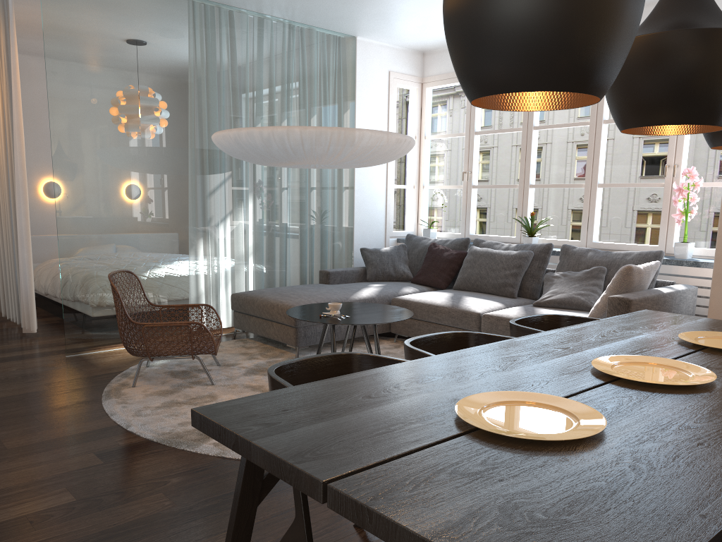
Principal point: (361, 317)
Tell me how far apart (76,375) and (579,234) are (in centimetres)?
6222

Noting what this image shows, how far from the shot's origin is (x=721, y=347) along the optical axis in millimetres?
2331

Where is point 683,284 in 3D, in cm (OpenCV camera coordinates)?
(229, -24, 443)

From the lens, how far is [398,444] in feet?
4.42

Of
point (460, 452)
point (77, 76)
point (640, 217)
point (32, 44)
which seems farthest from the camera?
point (640, 217)

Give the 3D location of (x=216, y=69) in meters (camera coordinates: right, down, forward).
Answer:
(-1.21, -2.07, 5.20)

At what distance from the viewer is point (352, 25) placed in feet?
18.8

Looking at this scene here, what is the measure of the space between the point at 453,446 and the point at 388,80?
5.81 m

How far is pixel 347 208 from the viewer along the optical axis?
20.8ft

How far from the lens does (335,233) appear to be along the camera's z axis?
20.7ft

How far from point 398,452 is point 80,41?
4.44m

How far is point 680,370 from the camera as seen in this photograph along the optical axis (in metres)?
1.99

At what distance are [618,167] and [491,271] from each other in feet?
194

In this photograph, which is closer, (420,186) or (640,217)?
(420,186)

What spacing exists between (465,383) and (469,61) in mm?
898

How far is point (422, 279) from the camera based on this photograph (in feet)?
19.1

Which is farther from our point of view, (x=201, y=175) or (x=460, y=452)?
(x=201, y=175)

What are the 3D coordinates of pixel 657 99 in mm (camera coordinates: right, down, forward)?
(794, -584, 1670)

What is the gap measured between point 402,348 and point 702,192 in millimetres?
56979

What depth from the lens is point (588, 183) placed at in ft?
17.9

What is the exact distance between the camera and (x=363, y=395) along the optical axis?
1684 mm

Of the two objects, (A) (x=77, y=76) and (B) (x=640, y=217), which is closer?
(A) (x=77, y=76)

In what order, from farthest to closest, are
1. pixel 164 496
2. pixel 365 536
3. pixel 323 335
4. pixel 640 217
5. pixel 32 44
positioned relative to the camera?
pixel 640 217, pixel 32 44, pixel 323 335, pixel 164 496, pixel 365 536
